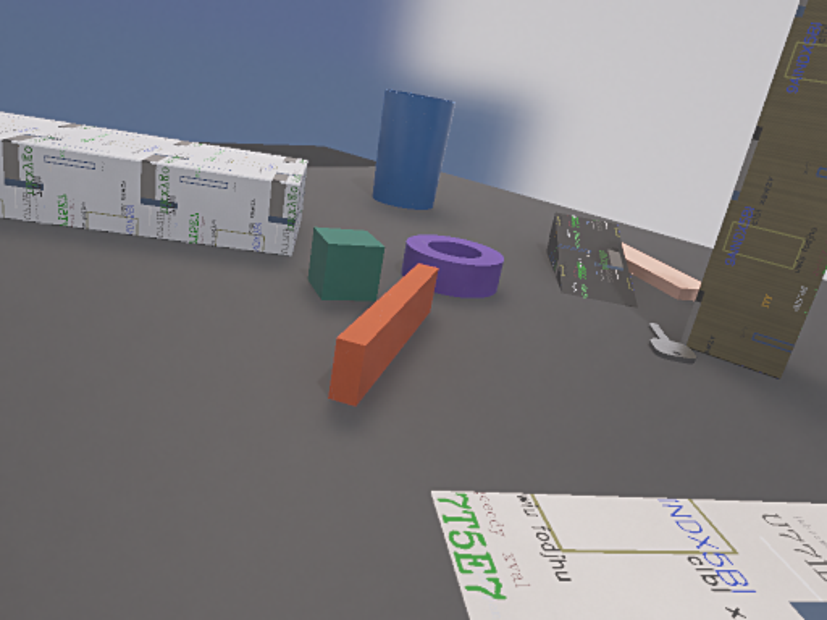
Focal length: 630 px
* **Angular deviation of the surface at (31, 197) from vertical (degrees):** 0
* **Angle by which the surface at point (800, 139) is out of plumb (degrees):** 0
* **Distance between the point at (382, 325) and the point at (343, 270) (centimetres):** 8
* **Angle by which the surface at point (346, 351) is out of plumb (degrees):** 1
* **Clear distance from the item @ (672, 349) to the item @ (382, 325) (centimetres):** 11
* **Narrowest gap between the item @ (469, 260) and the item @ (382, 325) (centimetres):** 3
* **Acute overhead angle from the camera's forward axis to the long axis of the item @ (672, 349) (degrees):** 2
